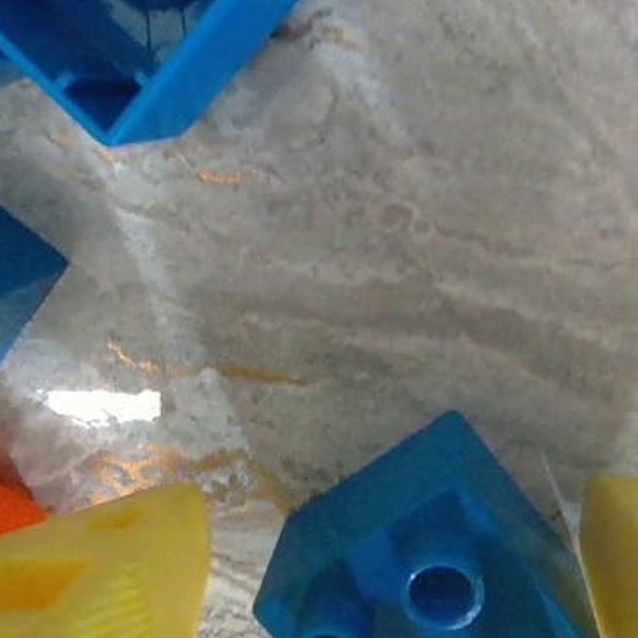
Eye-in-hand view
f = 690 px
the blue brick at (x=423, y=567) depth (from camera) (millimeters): 76
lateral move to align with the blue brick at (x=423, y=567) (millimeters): right by 3
